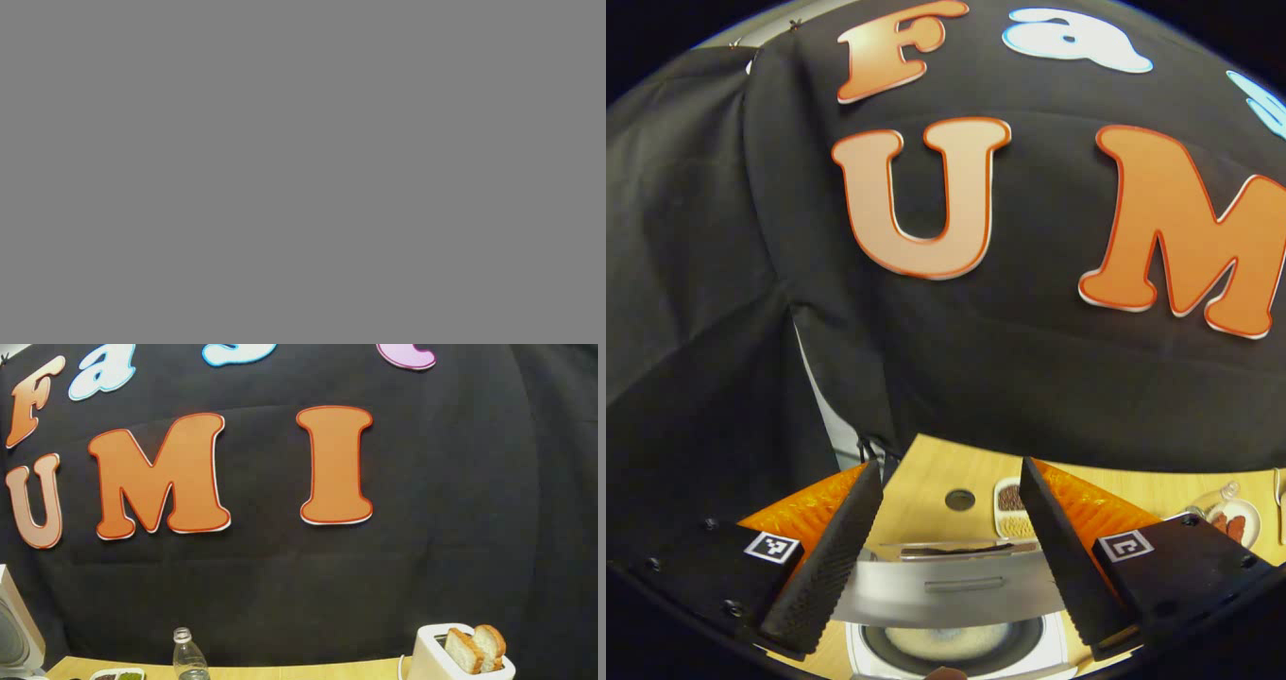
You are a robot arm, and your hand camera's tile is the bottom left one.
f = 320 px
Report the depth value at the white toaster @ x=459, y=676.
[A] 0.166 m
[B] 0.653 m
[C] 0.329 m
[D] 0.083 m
[C] 0.329 m
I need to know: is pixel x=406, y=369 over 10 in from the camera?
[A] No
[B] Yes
[B] Yes
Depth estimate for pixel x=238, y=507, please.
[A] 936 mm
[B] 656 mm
[B] 656 mm
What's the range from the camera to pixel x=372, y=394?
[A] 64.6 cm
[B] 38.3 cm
[A] 64.6 cm
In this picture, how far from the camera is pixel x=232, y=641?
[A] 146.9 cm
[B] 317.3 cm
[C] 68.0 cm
[C] 68.0 cm
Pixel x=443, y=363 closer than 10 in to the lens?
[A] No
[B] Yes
[A] No
